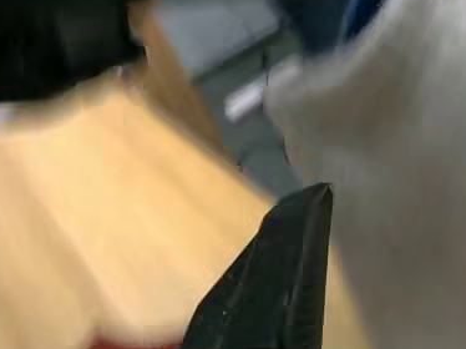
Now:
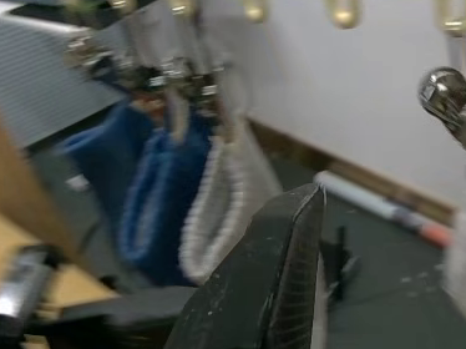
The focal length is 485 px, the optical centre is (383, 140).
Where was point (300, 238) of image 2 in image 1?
on the gripper
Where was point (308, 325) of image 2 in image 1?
on the gripper
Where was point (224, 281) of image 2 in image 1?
on the gripper
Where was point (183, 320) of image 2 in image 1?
on the gripper
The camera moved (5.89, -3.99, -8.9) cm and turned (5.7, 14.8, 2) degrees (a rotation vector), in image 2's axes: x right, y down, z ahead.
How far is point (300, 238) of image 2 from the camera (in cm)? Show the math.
Match in image 1: it moves with the camera, so can't triangulate
Depth: about 8.0 cm
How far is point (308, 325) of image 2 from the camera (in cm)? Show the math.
Match in image 1: it moves with the camera, so can't triangulate
Depth: about 8.1 cm
